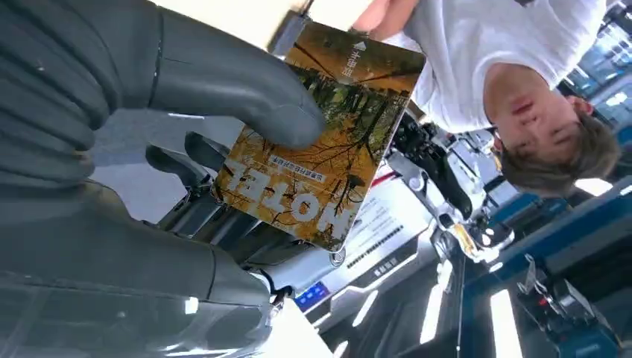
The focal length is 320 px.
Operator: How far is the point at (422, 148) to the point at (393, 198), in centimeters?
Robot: 451.2
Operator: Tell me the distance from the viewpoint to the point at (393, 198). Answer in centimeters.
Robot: 641.6
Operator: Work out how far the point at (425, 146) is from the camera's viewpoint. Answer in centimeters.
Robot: 205.0
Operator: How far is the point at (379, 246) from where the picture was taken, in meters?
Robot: 6.512
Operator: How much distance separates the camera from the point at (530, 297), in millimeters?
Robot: 2041
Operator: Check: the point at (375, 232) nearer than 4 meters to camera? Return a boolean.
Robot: false
